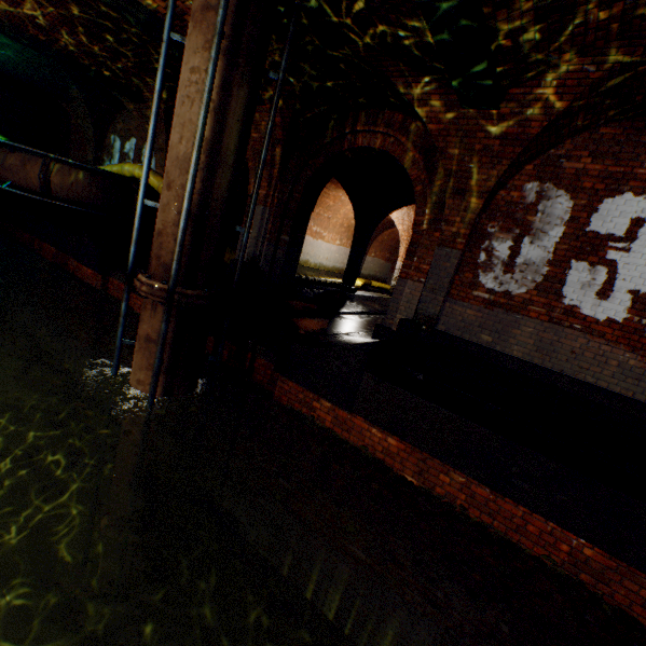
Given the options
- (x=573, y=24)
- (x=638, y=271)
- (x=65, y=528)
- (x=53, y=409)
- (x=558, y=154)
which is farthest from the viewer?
(x=53, y=409)

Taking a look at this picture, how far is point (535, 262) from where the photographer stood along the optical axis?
5.99m

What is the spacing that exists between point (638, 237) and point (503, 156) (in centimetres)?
237

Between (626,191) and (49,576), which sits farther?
(49,576)

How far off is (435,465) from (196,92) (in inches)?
229

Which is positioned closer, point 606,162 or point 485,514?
point 485,514

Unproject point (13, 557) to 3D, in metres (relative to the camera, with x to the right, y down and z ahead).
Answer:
(-5.64, 4.27, 6.22)

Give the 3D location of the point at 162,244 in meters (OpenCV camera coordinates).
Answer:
(-2.23, -1.09, 4.80)

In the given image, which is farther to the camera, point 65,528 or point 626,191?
point 65,528

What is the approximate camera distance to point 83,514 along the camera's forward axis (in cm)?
719

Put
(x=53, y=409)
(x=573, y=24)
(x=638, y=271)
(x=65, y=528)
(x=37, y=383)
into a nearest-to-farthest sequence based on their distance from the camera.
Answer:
(x=573, y=24), (x=638, y=271), (x=65, y=528), (x=53, y=409), (x=37, y=383)

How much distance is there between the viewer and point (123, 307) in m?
5.26

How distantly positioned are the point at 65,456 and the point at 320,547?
22.5 feet

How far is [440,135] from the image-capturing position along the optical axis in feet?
19.9

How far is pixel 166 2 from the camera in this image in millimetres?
5394

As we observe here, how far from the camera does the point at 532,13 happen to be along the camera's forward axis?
3.73 meters

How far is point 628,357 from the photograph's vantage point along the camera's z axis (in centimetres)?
534

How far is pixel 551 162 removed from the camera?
5851 mm

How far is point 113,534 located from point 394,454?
15.8 ft

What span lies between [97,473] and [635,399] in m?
8.77

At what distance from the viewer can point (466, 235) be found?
6380 millimetres

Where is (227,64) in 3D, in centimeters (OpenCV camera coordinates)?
(-120, -323, 435)

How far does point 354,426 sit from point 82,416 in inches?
331
